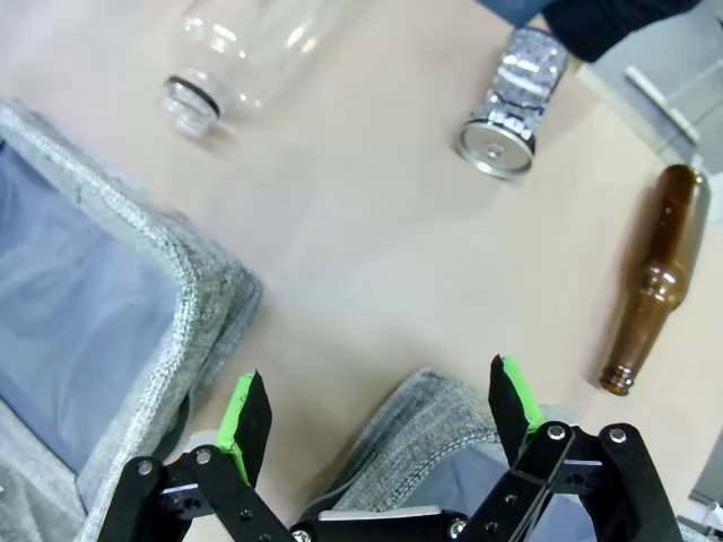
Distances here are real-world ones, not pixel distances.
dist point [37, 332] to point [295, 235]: 7.7 in.
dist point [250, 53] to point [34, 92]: 7.6 in.
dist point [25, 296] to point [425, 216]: 11.3 in.
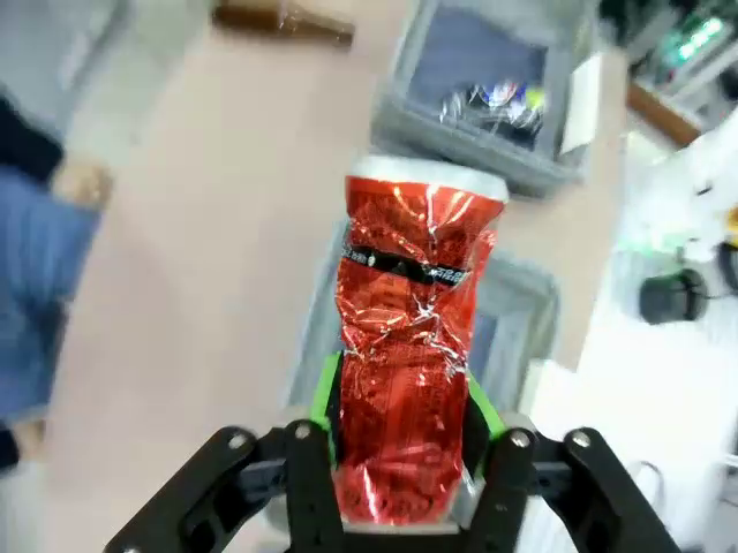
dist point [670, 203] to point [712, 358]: 12.9 in.
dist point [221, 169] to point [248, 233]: 3.4 in.
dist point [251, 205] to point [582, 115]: 15.2 in.
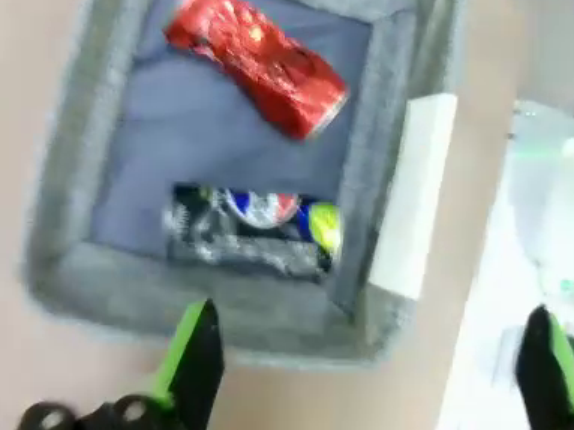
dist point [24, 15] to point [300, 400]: 14.0 in.
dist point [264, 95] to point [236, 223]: 3.4 in.
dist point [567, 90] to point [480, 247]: 48.6 in.
